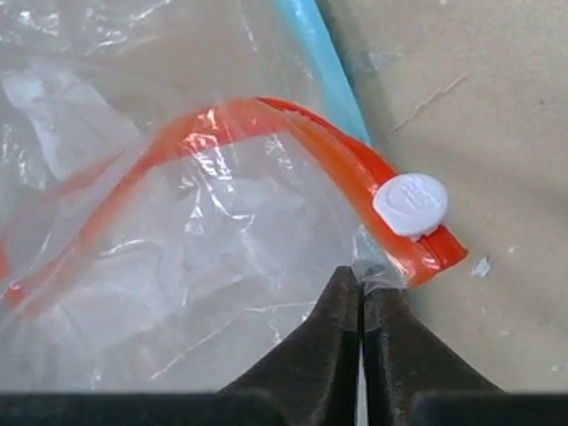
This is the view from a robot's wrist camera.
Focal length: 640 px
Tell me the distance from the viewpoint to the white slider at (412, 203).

12.7 centimeters

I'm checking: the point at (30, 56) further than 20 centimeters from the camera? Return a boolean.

true

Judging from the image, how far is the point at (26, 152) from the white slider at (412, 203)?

20.9 centimeters

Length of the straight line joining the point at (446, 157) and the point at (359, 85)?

4.4 centimeters

